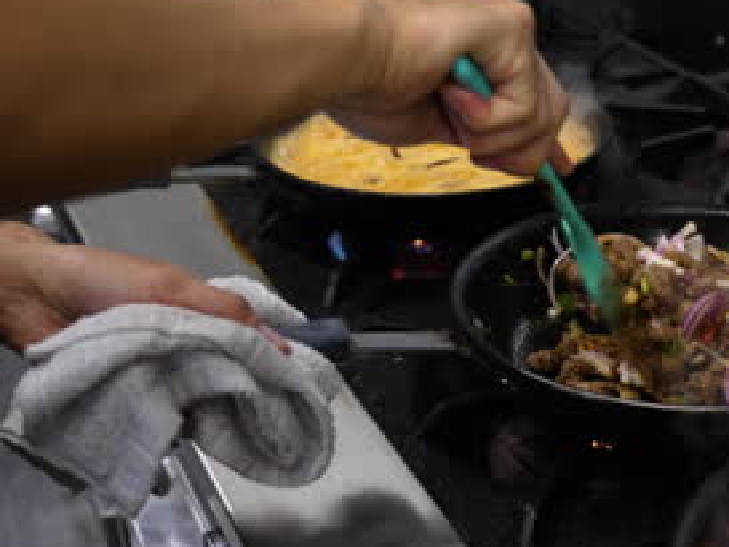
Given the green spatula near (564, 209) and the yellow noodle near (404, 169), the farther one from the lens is the yellow noodle.
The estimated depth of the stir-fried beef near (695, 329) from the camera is 1186 millimeters.
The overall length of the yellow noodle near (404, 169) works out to 237 millimeters.
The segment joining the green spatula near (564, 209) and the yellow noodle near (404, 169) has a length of 352 millimeters.
